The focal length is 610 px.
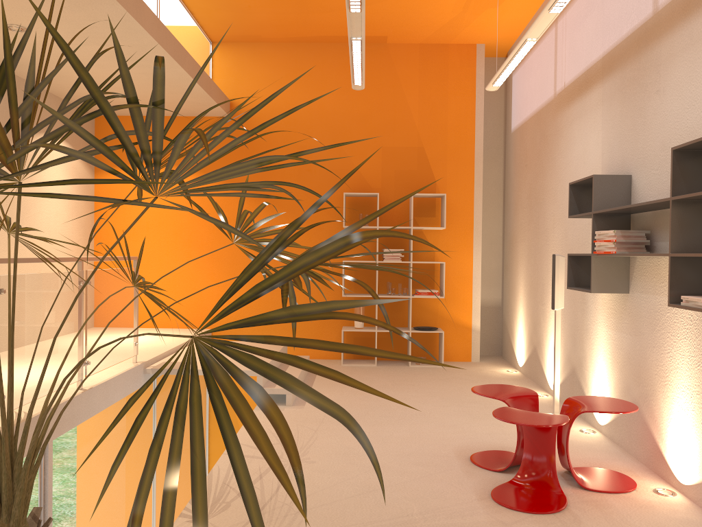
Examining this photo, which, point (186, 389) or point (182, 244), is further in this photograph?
point (182, 244)

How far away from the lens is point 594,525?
2936 mm

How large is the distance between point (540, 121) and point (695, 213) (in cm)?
337

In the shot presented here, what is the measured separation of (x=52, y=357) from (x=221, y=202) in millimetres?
3964

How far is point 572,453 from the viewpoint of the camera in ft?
13.1

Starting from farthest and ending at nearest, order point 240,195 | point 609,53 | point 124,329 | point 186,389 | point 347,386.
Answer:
point 347,386 > point 124,329 > point 609,53 > point 240,195 > point 186,389

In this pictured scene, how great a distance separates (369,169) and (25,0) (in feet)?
13.7

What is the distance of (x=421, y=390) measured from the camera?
583 cm

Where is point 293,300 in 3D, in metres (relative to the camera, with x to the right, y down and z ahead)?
(-0.23, 0.15, 2.48)

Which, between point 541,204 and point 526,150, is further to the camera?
point 526,150

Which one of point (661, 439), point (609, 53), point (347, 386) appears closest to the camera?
point (661, 439)

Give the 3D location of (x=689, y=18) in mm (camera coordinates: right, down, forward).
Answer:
(1862, -1349, 3345)

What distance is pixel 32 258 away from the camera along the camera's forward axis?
351 cm

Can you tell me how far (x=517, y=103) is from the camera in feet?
23.2

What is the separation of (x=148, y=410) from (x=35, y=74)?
5.55 metres

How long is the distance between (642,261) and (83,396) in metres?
3.75

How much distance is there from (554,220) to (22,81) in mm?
5257

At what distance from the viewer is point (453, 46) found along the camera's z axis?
7.35 metres

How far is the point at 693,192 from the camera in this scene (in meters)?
3.01

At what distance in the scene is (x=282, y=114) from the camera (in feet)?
4.99

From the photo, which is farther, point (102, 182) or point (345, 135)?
point (345, 135)

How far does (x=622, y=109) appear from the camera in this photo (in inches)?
166

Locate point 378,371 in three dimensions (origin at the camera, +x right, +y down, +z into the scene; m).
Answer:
(0.30, 1.19, 6.72)
